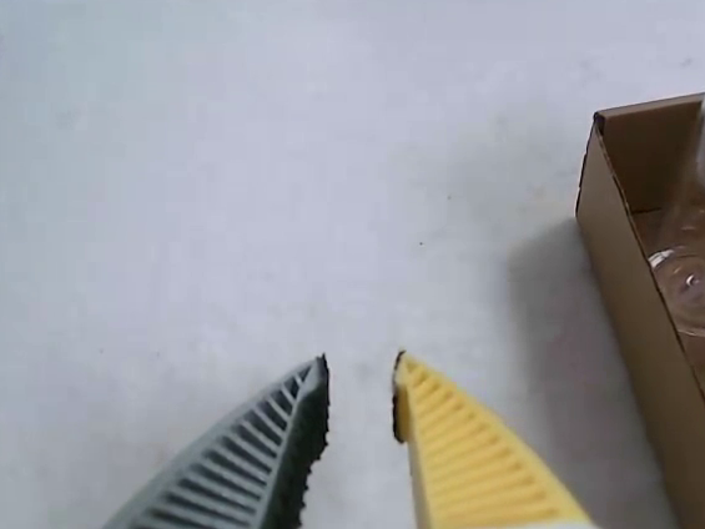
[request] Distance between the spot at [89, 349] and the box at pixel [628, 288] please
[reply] Best guess: 210 mm.
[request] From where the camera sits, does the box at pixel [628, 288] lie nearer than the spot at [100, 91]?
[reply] Yes.
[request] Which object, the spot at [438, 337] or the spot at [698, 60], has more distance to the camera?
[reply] Probably the spot at [698, 60].
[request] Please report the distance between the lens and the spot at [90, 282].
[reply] Maybe 261 mm.
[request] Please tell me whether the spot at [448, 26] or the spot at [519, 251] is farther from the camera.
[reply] I'd go with the spot at [448, 26].
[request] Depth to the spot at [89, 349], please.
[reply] Depth: 241 mm.
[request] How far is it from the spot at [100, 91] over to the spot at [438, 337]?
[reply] Approximately 258 mm.
